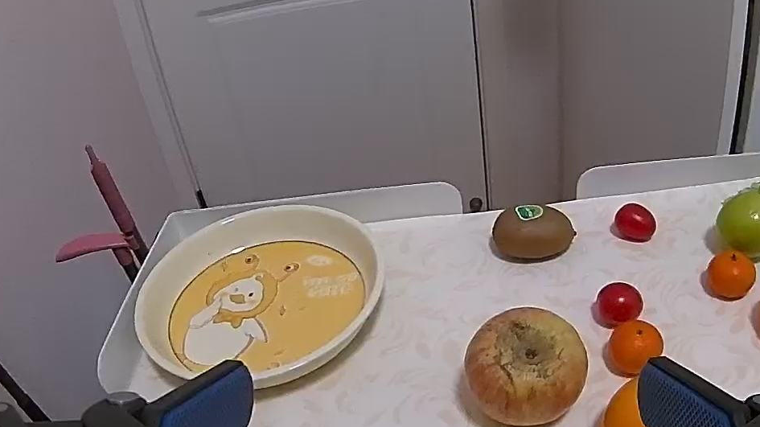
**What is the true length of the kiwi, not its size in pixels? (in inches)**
2.5 inches

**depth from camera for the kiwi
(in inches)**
18.0 inches

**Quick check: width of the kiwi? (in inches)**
1.7 inches

